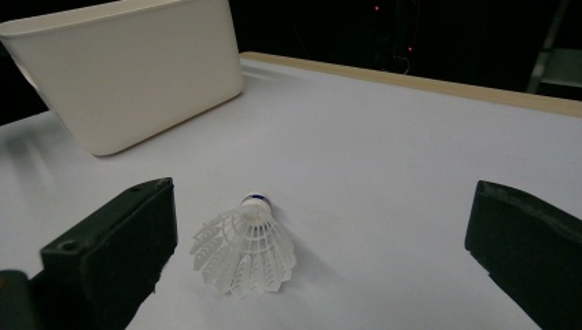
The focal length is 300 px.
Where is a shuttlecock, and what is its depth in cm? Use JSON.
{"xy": [245, 248], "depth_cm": 22.5}
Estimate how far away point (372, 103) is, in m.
0.401
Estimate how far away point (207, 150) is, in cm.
35.7
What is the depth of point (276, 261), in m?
0.211
